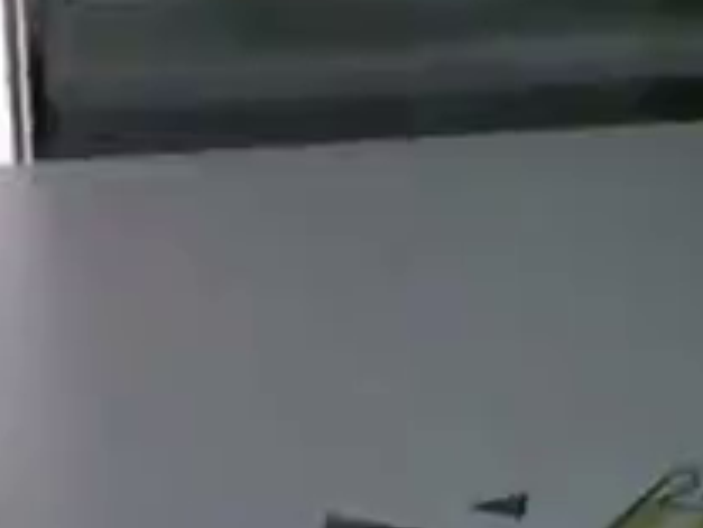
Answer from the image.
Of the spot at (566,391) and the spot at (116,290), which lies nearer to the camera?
The spot at (566,391).
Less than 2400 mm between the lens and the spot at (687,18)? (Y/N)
Y.
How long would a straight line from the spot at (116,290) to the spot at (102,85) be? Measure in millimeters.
738 mm.
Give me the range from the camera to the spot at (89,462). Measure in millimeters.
319 mm.
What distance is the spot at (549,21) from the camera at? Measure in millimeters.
1434 mm.
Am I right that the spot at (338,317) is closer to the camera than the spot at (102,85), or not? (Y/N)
Y.
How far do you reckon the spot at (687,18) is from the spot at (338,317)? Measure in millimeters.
1171 mm.
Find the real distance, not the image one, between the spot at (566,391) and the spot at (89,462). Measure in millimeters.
157 mm.
